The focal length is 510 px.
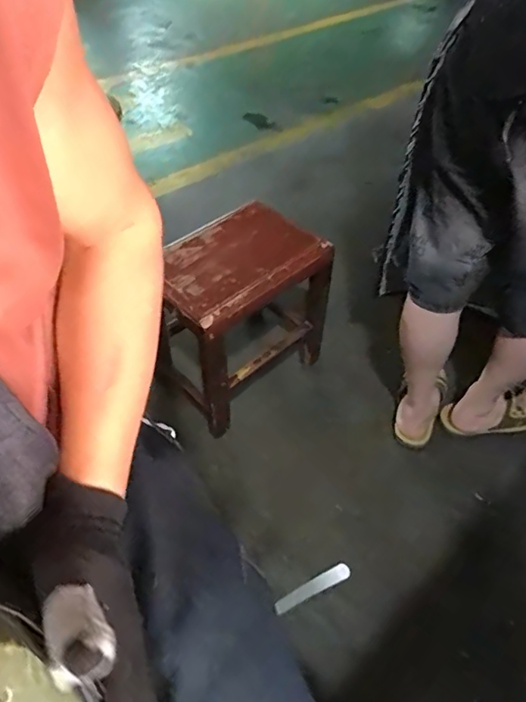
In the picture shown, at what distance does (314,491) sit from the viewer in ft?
4.036

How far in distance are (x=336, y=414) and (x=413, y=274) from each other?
1.554 ft

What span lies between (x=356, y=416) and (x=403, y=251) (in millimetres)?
492

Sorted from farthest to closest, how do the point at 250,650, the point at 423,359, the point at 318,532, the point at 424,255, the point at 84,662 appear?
the point at 318,532 > the point at 423,359 > the point at 424,255 > the point at 250,650 > the point at 84,662

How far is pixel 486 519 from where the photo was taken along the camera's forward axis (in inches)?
46.55

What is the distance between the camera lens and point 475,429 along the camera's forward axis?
4.015 ft

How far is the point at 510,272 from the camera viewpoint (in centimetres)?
87.9

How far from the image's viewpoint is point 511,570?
1.105 m

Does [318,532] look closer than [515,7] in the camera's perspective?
No

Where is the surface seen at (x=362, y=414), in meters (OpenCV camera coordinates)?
(0.254, 0.160, 1.344)

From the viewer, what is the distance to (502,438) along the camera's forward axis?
1292 millimetres

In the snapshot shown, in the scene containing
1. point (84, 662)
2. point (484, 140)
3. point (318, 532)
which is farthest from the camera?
point (318, 532)

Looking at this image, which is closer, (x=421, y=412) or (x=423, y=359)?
(x=423, y=359)

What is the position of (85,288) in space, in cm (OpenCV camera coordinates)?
(-12.9, -4.6, 36.6)

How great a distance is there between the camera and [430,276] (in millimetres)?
955

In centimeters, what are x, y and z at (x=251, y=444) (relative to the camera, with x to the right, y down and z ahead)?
(-2.9, 22.4, 127.1)

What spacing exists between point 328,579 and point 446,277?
644 mm

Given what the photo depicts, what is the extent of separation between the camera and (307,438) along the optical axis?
51.98 inches

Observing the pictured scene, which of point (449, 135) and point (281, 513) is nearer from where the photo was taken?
point (449, 135)

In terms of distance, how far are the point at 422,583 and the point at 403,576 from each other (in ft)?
0.122

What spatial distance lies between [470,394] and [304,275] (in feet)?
1.522

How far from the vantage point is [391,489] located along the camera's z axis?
1.230m

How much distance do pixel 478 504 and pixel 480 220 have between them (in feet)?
2.214
